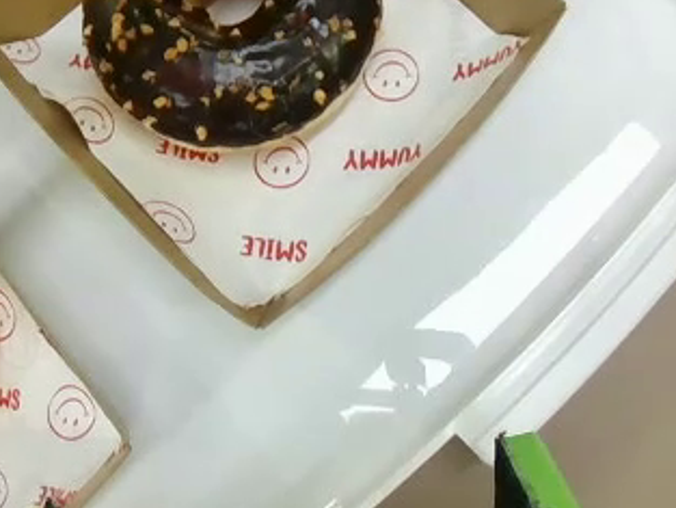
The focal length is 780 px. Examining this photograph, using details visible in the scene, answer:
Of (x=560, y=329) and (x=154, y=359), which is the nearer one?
(x=560, y=329)

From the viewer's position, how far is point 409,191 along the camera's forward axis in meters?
0.239

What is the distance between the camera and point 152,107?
0.222 meters

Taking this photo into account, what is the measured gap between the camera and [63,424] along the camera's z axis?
0.240m

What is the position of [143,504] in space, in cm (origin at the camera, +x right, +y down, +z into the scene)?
(-6.0, 8.1, 23.7)

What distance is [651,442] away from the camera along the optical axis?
0.238 meters

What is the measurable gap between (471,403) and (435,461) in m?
0.035

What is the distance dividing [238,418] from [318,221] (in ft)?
0.216

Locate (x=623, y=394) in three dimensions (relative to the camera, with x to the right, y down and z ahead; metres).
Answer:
(0.093, 0.045, 0.240)

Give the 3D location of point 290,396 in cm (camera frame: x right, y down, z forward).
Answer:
(-1.4, 4.4, 23.8)

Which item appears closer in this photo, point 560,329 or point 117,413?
point 560,329

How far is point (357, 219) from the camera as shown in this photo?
242mm

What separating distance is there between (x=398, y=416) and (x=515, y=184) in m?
0.079

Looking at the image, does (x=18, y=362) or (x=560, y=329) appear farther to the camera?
(x=18, y=362)

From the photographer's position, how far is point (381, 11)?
0.231 meters

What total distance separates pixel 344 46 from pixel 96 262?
0.105 metres

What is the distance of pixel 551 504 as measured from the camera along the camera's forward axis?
0.357 ft

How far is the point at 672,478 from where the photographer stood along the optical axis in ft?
0.775

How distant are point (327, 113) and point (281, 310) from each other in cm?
6.3

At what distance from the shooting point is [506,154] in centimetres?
24.1

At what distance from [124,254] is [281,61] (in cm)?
8.1
